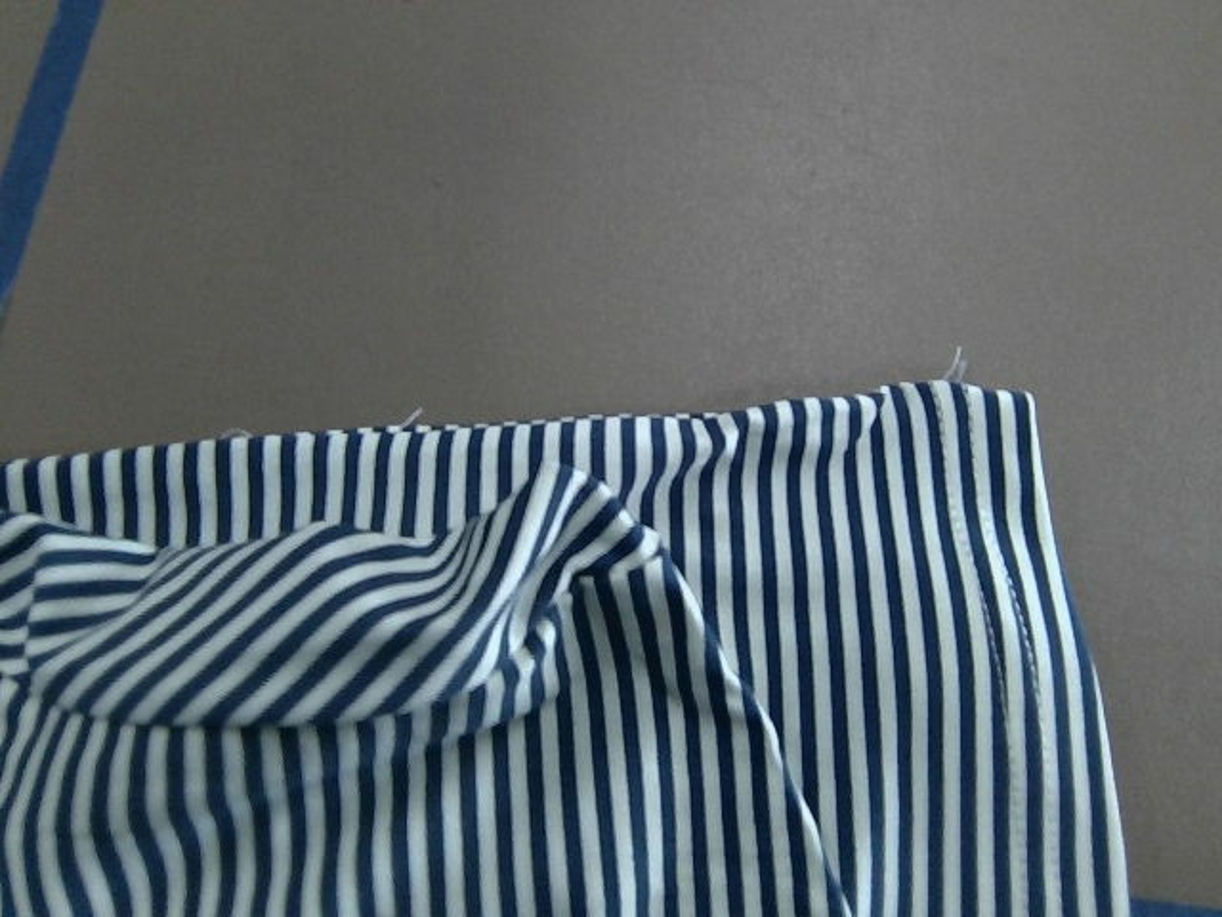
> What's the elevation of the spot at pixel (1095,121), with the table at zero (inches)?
roughly 0.0 inches
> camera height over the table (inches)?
roughly 7.5 inches
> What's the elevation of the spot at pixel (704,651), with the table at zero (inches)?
roughly 0.7 inches
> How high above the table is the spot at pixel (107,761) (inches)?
roughly 0.7 inches
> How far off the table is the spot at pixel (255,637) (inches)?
roughly 0.9 inches
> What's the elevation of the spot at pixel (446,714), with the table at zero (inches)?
roughly 0.7 inches
